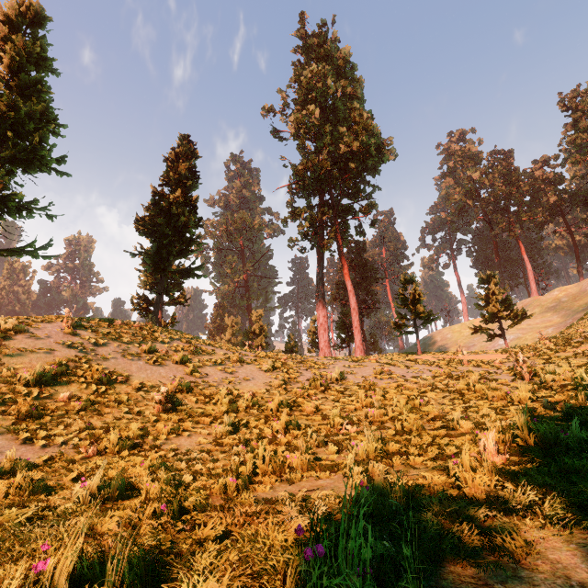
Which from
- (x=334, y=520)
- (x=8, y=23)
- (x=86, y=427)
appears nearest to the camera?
(x=334, y=520)

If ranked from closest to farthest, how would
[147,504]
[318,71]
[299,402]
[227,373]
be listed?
[147,504] → [299,402] → [227,373] → [318,71]

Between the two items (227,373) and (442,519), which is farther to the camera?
(227,373)

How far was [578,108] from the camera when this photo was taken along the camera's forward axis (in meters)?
46.4

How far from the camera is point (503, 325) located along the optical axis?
145 feet

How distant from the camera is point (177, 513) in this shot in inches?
110

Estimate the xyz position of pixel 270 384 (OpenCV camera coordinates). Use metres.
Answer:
(-0.86, 3.31, 10.74)

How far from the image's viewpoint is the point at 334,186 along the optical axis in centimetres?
3064

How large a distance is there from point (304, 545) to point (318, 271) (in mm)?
30103

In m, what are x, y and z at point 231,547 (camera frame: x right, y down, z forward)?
(-0.44, 1.80, 2.09)

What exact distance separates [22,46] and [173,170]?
9544mm

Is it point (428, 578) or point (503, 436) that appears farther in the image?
point (503, 436)

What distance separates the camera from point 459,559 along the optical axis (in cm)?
182

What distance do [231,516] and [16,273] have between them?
106692 mm

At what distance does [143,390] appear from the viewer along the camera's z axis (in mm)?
9203

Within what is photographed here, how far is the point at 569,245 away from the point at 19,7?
3739 inches

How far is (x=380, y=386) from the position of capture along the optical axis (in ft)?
35.0

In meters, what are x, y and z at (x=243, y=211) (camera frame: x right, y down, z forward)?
(-10.20, -16.75, 59.88)

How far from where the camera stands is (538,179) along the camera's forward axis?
56781mm

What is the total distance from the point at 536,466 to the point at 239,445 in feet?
15.1

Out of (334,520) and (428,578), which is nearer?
(428,578)

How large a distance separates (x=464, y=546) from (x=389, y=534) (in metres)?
0.56

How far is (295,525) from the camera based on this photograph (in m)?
2.43
